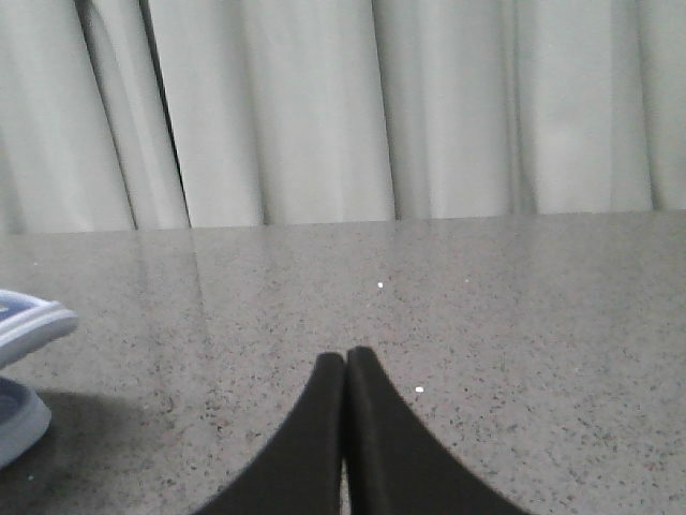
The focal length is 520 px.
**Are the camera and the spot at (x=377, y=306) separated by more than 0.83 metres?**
No

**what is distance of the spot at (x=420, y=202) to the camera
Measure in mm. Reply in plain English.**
The spot at (x=420, y=202) is at a depth of 641 millimetres.

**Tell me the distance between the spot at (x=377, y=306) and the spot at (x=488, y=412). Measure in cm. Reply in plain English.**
The direct distance between the spot at (x=377, y=306) and the spot at (x=488, y=412) works out to 14.8 centimetres.

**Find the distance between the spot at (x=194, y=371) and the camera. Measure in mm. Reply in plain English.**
Along the camera's viewing axis, the spot at (x=194, y=371) is 336 millimetres out.

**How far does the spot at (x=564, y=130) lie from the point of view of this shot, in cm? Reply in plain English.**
From where the picture was taken, the spot at (x=564, y=130) is about 58.8 centimetres away.

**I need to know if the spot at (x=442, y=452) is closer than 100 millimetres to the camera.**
Yes

